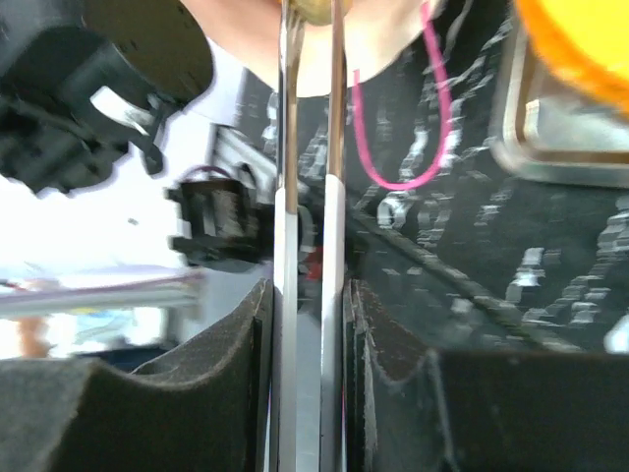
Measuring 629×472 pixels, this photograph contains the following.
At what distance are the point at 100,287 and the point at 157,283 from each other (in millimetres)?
86

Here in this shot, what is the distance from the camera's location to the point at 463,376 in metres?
0.032

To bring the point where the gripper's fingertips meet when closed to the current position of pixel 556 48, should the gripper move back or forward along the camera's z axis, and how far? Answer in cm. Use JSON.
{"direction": "forward", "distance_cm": 5.2}

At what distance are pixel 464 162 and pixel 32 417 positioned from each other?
31.5 cm

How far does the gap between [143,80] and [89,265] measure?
0.867 feet

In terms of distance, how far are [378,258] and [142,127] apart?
0.245m

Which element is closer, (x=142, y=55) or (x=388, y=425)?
(x=388, y=425)

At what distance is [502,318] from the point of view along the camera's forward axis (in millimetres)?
283

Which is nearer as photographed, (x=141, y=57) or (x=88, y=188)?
(x=141, y=57)

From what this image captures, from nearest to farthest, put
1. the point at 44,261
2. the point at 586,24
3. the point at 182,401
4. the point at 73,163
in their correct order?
the point at 182,401, the point at 586,24, the point at 73,163, the point at 44,261

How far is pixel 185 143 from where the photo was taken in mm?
712

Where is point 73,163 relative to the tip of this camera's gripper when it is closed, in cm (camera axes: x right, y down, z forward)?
(-11.9, -5.4, 6.6)

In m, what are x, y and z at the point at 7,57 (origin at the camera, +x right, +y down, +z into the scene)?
(-0.113, -0.066, 0.163)

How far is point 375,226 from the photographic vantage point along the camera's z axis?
0.390 m

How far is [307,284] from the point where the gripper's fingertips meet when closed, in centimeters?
31.4

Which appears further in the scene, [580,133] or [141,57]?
[580,133]

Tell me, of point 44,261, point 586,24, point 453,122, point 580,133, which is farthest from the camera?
point 44,261

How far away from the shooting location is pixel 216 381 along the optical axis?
0.207 ft

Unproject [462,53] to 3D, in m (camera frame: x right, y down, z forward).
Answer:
(0.111, -0.137, 0.313)

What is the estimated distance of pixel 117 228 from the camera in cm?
37.3

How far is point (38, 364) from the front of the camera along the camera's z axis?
0.034 metres

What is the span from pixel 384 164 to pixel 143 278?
511 mm

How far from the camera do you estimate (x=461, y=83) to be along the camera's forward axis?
0.314m

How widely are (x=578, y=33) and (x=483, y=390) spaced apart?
22.0cm

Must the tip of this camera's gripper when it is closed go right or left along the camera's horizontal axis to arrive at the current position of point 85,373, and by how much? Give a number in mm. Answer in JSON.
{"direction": "left", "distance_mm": 18}

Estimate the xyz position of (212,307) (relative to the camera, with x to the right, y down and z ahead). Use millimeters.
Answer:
(-170, 120, 728)

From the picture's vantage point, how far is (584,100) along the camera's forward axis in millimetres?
240
